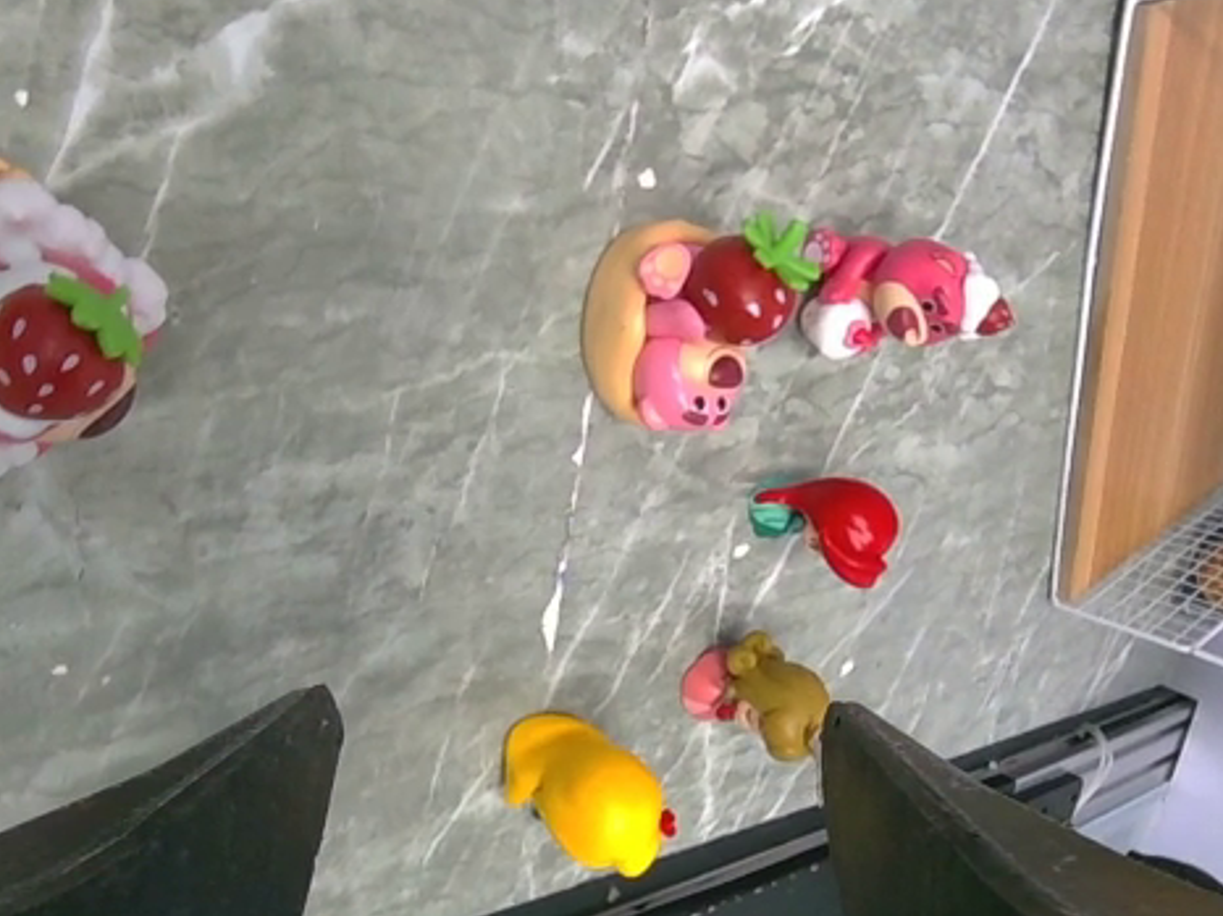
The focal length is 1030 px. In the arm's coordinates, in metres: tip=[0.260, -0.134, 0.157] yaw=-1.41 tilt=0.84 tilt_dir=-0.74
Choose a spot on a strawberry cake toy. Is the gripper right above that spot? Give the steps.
Strawberry cake toy: at (3, 324)
Where the gripper would land: (205, 485)
Offset right in the picture ≈ -0.048 m
Offset up in the picture ≈ 0.051 m
Picture right, in the arm's axes = (cos(yaw), sin(yaw)) = (cos(-1.41), sin(-1.41)) = (0.160, -0.987)
Picture up, in the arm's axes = (-sin(yaw), cos(yaw)) = (0.987, 0.160)
Move = offset right × picture right + offset up × picture up = -0.048 × (0.160, -0.987) + 0.051 × (0.987, 0.160) = (0.043, 0.056) m
Goal = tip + move = (0.260, -0.134) + (0.043, 0.056) = (0.303, -0.078) m
Length of the move = √(0.043² + 0.056²) = 0.071 m
Lined up (within 0.02 m)? 0.071 ≥ 0.02, so no
